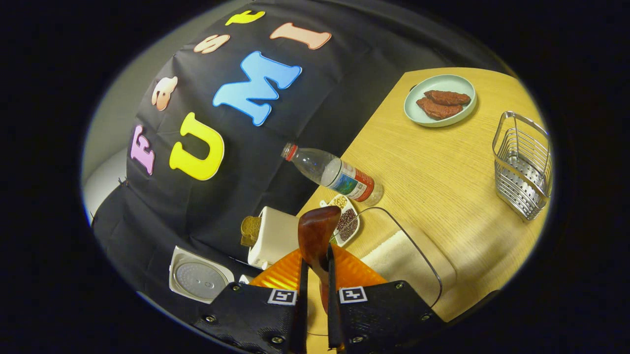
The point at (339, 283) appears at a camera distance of 8 cm.
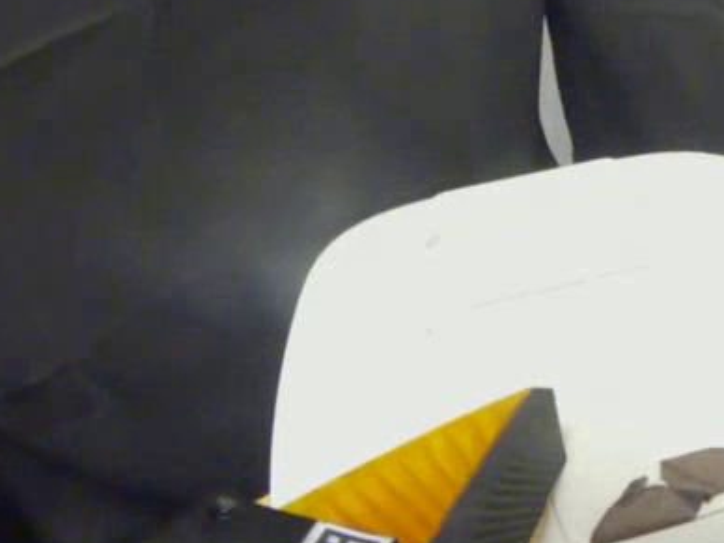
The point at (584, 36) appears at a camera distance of 69 cm.
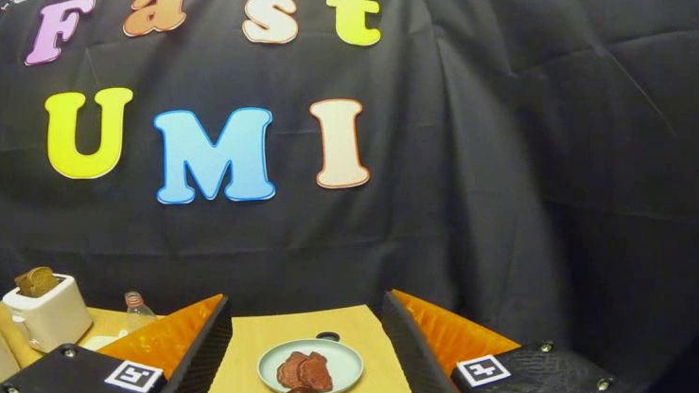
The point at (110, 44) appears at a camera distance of 65 cm.
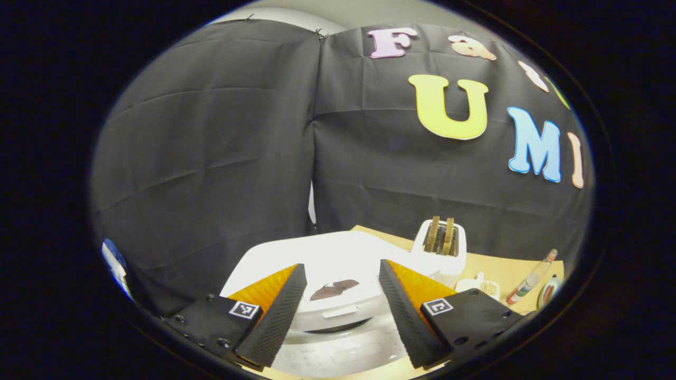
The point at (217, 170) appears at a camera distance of 46 cm.
